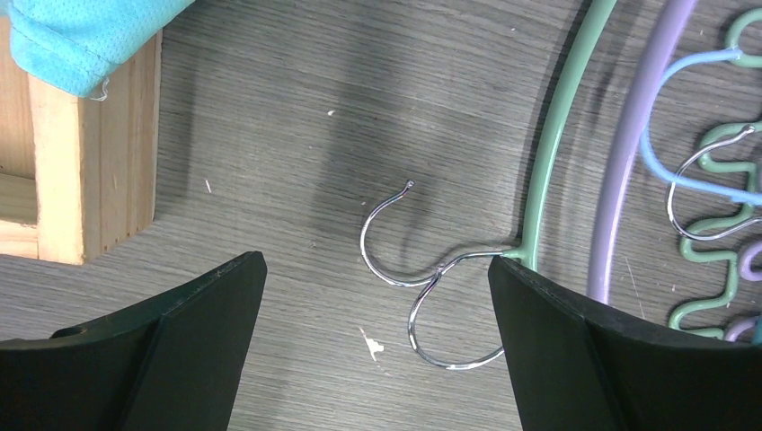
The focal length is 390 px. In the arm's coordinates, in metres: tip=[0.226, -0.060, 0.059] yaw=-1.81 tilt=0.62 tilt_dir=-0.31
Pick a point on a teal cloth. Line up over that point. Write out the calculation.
Teal cloth: pixel (75, 36)
Spot straight below the gripper: (371, 229)
Gap right in the image: about -0.090 m
Gap up in the image: about 0.079 m
Image right, in the arm's axes = (cos(yaw), sin(yaw)) = (cos(-1.81), sin(-1.81)) = (-0.237, -0.972)
Image up, in the arm's axes = (-sin(yaw), cos(yaw)) = (0.972, -0.237)
Move = gap right * image right + gap up * image up = -0.090 * (-0.237, -0.972) + 0.079 * (0.972, -0.237) = (0.098, 0.069) m
Goal = tip + move = (0.226, -0.060) + (0.098, 0.069) = (0.324, 0.009) m
Length of the move = sqrt(0.098^2 + 0.069^2) = 0.120 m
Lined up before the move (within 0.02 m)? 0.120 >= 0.02, so no
